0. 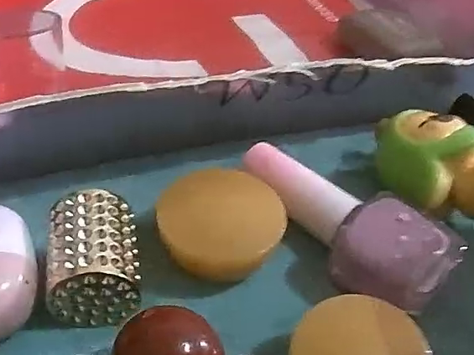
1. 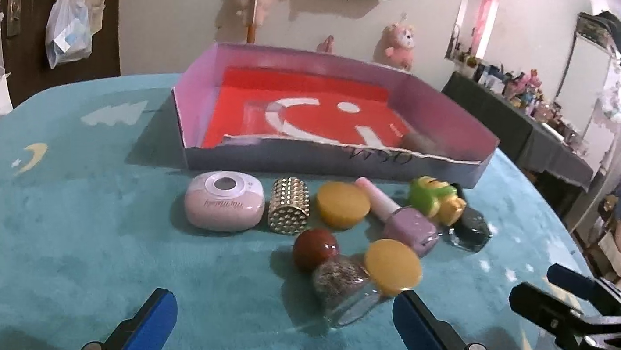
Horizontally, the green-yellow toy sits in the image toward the right.
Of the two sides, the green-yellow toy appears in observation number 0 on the right.
